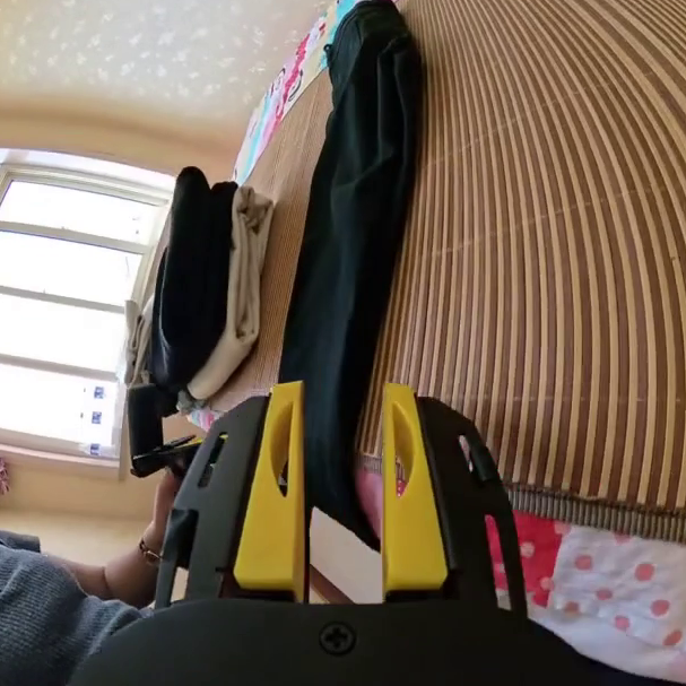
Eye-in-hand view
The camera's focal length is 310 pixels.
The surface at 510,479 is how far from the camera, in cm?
12.8 centimeters

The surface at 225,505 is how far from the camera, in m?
0.067 meters

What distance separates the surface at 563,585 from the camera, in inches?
3.7 inches

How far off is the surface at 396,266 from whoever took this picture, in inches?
9.7 inches

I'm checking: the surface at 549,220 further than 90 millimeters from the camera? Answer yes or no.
Yes

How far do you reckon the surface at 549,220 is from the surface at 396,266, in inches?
4.8 inches

